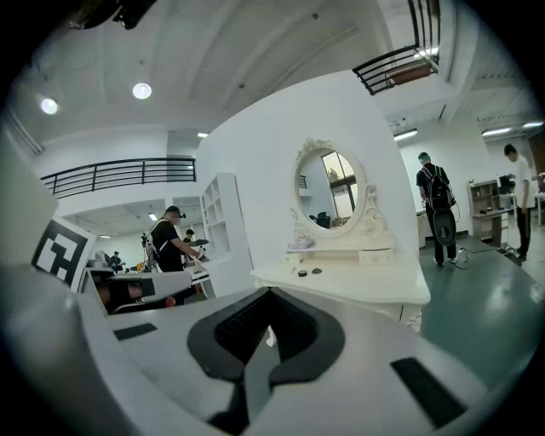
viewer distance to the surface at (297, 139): 90.6 centimeters.
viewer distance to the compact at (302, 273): 65.2 centimeters.
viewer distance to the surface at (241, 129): 144.2 centimeters.
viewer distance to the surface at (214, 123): 343.4 centimeters.
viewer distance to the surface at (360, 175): 63.7 centimeters.
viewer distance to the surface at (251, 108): 124.0 centimeters.
